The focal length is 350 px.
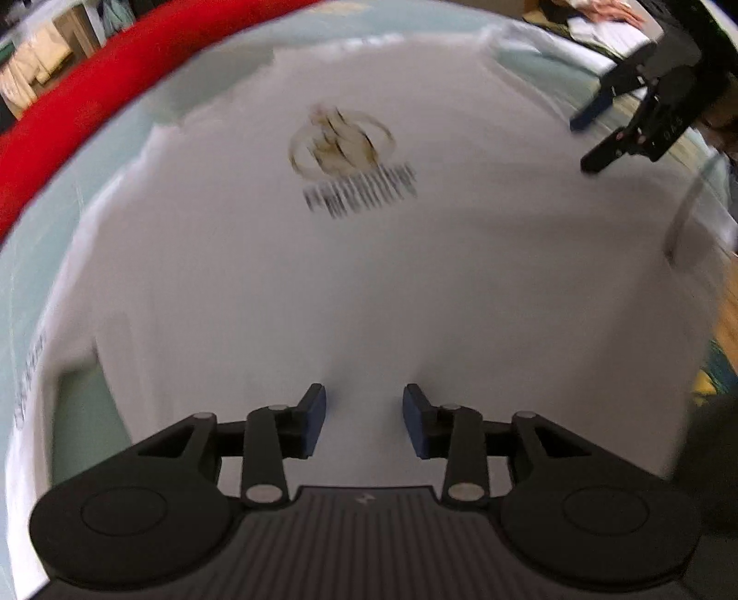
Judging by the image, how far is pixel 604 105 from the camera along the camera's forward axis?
8.40 inches

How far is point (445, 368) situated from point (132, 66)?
622 mm

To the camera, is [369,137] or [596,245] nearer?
[596,245]

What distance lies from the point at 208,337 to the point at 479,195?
0.19 m

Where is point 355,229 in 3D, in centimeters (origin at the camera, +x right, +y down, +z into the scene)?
(-0.6, -5.2, 20.4)

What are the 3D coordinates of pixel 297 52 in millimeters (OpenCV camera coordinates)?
(-82, -317, 323)

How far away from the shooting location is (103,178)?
0.886 ft

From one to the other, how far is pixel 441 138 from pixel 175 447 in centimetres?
25.4

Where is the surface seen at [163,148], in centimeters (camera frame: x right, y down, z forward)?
(-20.1, -16.6, 27.2)

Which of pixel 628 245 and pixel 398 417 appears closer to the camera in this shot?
pixel 398 417

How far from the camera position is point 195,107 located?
0.30m

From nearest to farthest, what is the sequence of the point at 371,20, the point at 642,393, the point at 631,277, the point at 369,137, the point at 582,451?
1. the point at 582,451
2. the point at 642,393
3. the point at 631,277
4. the point at 369,137
5. the point at 371,20

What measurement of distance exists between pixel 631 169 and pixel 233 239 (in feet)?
1.10

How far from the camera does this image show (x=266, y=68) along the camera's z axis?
0.31 m

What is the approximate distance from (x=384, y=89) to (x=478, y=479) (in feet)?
1.03

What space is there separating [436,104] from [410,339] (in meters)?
0.21

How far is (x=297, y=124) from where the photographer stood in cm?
25.4

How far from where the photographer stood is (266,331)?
7.14 inches

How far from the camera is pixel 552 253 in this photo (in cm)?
18.9

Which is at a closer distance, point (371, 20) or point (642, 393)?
point (642, 393)

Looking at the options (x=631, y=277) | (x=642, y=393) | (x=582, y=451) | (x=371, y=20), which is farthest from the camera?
(x=371, y=20)

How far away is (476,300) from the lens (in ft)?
0.59

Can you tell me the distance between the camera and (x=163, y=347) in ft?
0.60
